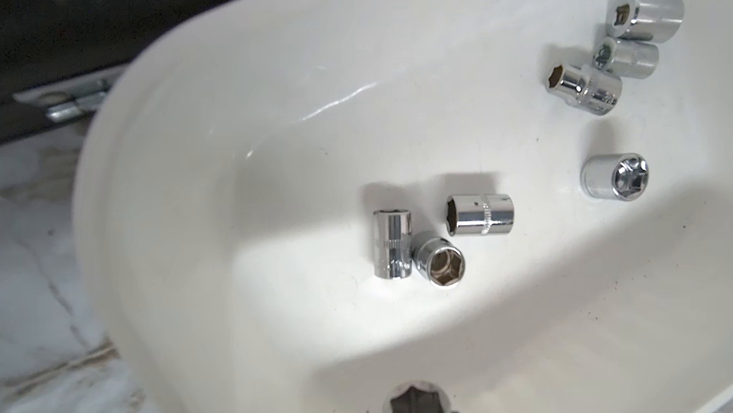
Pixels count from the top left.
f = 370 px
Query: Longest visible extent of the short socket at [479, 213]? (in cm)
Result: 2.8 cm
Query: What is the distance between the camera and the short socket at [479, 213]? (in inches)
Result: 6.0 in
